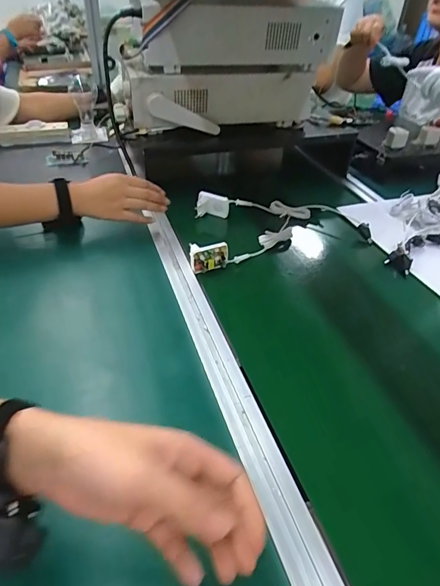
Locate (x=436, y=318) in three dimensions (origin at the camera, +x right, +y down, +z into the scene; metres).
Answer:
(0.355, 0.044, 0.689)

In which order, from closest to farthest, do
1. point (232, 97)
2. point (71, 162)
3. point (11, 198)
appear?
point (11, 198) → point (232, 97) → point (71, 162)

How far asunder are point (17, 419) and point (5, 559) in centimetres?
8.8

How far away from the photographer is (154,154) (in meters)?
0.863

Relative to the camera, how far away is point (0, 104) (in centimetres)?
107.4

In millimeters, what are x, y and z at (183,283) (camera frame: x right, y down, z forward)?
(-54, -13, 612)

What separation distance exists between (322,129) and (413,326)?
502mm

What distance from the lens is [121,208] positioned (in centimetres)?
68.2

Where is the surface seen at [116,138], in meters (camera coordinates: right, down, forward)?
(-0.235, -0.350, 0.952)

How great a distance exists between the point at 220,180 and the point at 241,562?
3.805 ft

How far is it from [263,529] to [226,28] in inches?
31.99

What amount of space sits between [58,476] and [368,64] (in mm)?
1433

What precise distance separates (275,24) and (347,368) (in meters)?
0.655

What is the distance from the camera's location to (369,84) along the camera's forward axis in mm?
1347

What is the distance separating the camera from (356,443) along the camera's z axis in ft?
2.707

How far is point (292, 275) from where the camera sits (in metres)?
0.728

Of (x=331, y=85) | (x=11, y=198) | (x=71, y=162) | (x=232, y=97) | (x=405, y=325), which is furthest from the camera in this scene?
(x=331, y=85)

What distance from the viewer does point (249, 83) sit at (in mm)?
844

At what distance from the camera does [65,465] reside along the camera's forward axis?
0.241 meters

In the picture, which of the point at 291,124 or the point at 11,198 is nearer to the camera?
the point at 11,198

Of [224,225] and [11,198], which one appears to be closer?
[11,198]

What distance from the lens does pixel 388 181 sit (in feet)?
3.309

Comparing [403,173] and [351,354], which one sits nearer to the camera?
[351,354]
